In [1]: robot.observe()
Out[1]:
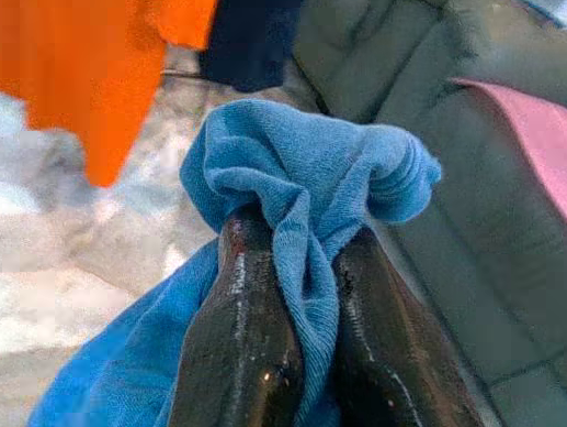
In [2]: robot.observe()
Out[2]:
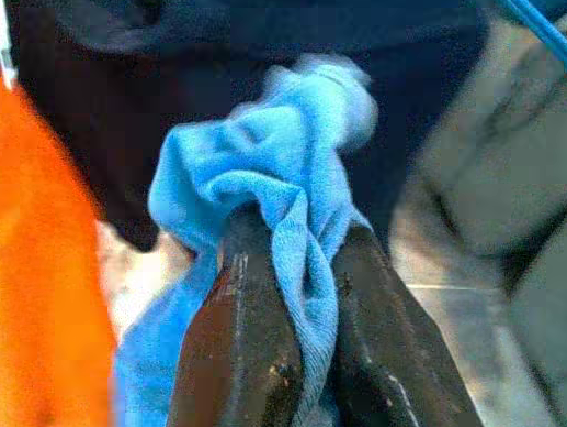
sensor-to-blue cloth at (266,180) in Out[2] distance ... 0.079 m.
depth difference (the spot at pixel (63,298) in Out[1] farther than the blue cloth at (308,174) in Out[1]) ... 0.632 m.
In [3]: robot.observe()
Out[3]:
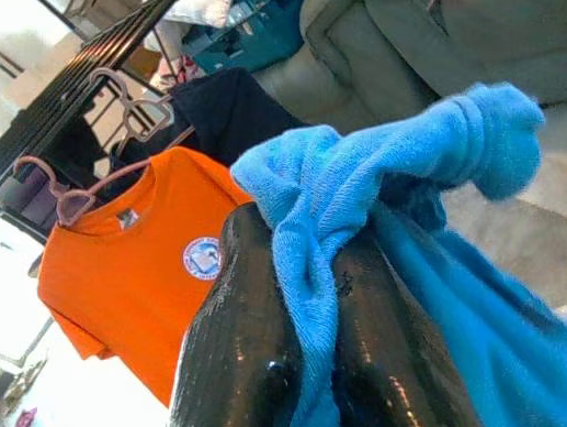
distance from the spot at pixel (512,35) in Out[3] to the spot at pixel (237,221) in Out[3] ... 0.996 m.
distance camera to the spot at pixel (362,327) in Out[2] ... 0.062 m.
